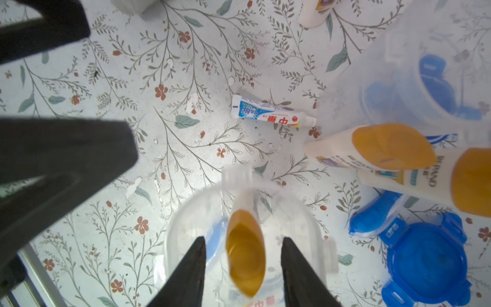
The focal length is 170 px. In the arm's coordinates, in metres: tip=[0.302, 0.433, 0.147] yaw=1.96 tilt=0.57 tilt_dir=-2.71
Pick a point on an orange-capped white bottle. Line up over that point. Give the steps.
Orange-capped white bottle: pixel (246, 252)
Where the gripper would land: (244, 248)
Offset right in the picture ≈ 0.001 m
Offset up in the picture ≈ -0.003 m
Picture right, in the arm's axes = (cos(yaw), sin(yaw)) = (cos(1.96), sin(1.96)) = (-0.379, 0.925)
Picture up, in the arm's axes = (-sin(yaw), cos(yaw)) = (-0.925, -0.379)
Move = offset right × picture right + offset up × picture up = 0.001 × (-0.379, 0.925) + (-0.003) × (-0.925, -0.379) = (0.002, 0.002) m
New position = tip + move = (0.302, 0.433) + (0.002, 0.002) = (0.304, 0.435) m
Distance to move = √(0.002² + 0.002²) = 0.003 m
Lined up to begin with (within 0.02 m)? 0.003 < 0.02, so yes
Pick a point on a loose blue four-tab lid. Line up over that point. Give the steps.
Loose blue four-tab lid: pixel (425, 257)
Where the gripper would land: (244, 248)
Offset right in the picture ≈ 0.220 m
Offset up in the picture ≈ -0.058 m
Picture right, in the arm's axes = (cos(yaw), sin(yaw)) = (cos(1.96), sin(1.96)) = (-0.379, 0.925)
Picture up, in the arm's axes = (-sin(yaw), cos(yaw)) = (-0.925, -0.379)
Move = offset right × picture right + offset up × picture up = 0.220 × (-0.379, 0.925) + (-0.058) × (-0.925, -0.379) = (-0.030, 0.225) m
New position = tip + move = (0.302, 0.433) + (-0.030, 0.225) = (0.272, 0.658) m
Distance to move = √((-0.030)² + 0.225²) = 0.227 m
Lined up to begin with (within 0.02 m)? 0.227 ≥ 0.02, so no
